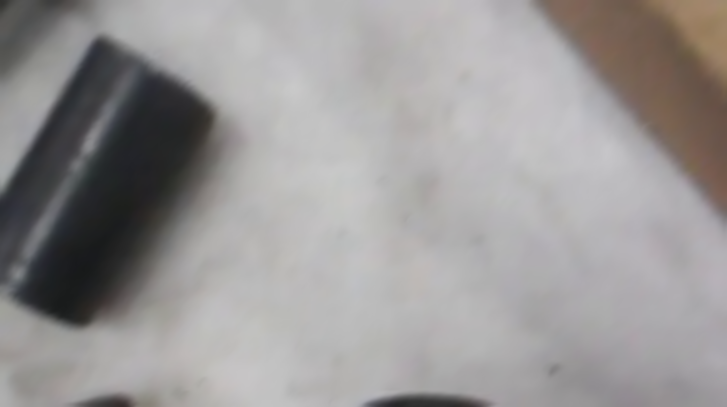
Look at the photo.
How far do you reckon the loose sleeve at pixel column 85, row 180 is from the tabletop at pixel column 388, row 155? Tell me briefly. Best guess: 4.1 cm.
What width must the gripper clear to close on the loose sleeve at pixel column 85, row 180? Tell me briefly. 1.6 cm, roughly.
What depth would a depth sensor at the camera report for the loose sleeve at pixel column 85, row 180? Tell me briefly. Close to 11.7 cm.
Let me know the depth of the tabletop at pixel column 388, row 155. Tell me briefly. That's 13.5 cm.
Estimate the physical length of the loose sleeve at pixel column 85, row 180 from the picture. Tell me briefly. Maybe 3.3 cm.
